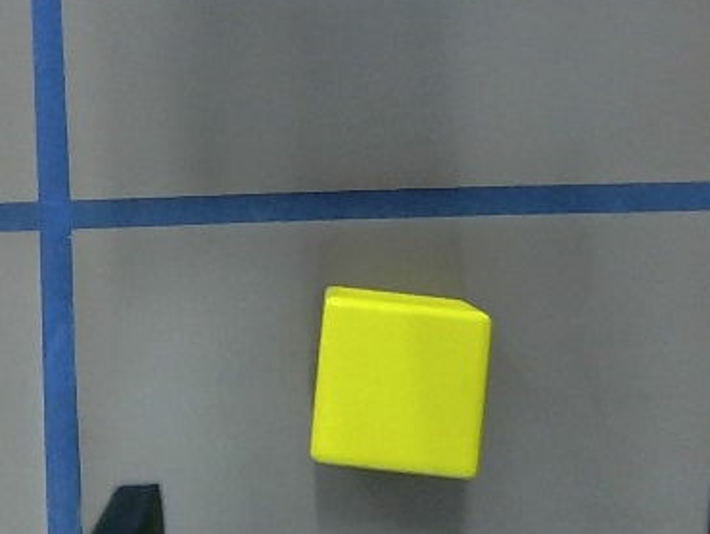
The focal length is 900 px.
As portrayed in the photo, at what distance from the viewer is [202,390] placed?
0.329m

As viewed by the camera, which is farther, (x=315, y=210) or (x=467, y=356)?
(x=315, y=210)

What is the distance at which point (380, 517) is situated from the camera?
1.093ft

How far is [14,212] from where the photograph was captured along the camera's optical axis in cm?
32.3

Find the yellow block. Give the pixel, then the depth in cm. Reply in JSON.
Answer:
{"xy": [402, 383], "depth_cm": 27.8}

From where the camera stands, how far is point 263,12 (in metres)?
0.318

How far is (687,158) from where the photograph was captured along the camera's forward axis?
0.324 meters

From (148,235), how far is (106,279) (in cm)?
2.2

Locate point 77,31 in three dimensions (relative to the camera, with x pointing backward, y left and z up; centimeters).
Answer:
(-31.8, 10.0, 8.5)

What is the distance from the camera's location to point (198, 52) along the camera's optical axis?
1.048 ft

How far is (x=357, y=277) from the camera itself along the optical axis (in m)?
0.326

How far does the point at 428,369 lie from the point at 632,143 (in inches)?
4.64

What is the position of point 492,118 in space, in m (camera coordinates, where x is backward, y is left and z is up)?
(-0.322, -0.050, 0.054)

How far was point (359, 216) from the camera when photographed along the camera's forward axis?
12.77 inches

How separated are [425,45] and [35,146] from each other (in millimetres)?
145

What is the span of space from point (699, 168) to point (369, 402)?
15.0 centimetres

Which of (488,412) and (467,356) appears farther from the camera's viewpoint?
(488,412)
